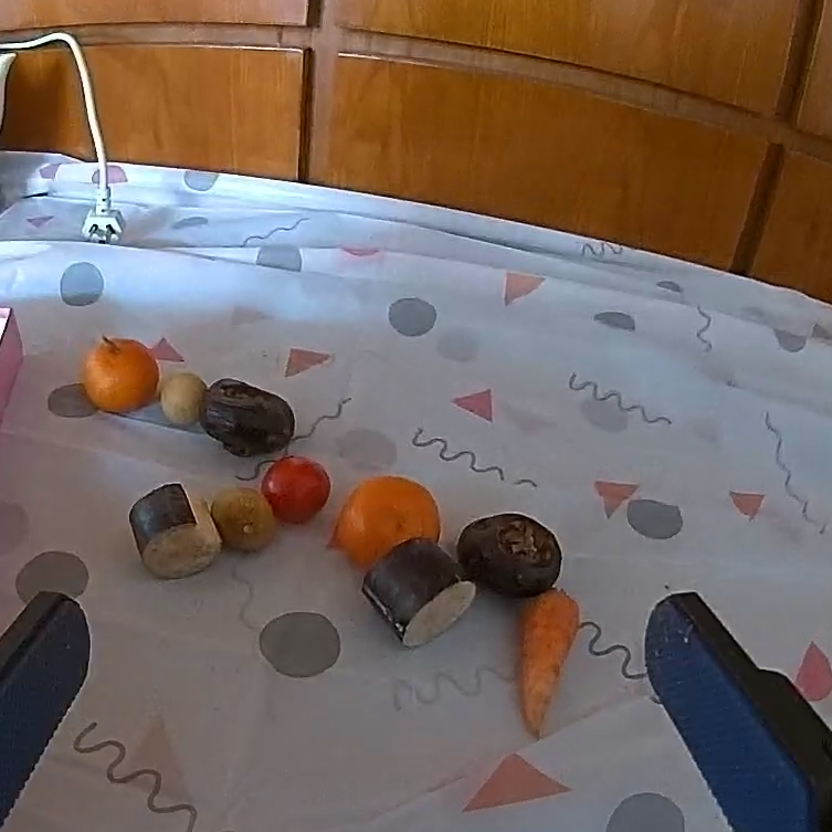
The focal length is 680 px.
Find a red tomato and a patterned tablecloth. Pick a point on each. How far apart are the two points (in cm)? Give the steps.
Red tomato: pixel (296, 488), depth ~ 28.6 cm
Patterned tablecloth: pixel (657, 420), depth ~ 38.5 cm
Gap across the image ~ 20.7 cm
Depth gap = 38.5 - 28.6 = 9.9 cm
Distance = sqrt(gap across the image**2 + depth gap**2) = sqrt(20.7**2 + 9.9**2) = 22.9 cm
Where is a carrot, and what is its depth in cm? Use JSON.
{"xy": [545, 657], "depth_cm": 23.4}
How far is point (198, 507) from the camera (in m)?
0.257
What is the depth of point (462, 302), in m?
0.439
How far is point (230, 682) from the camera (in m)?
0.224
